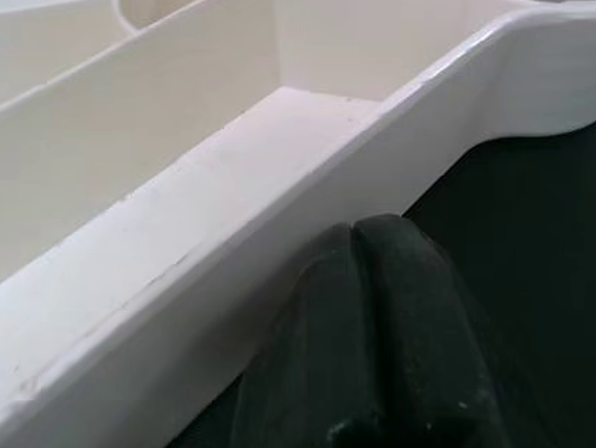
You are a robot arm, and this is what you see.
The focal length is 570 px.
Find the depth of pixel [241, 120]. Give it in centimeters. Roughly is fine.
15

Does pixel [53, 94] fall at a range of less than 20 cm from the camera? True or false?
True.

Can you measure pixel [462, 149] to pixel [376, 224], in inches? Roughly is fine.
2

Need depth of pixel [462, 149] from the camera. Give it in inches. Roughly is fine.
5

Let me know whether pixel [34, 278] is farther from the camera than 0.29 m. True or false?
False.

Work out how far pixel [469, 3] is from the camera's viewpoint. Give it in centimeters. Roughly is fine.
12

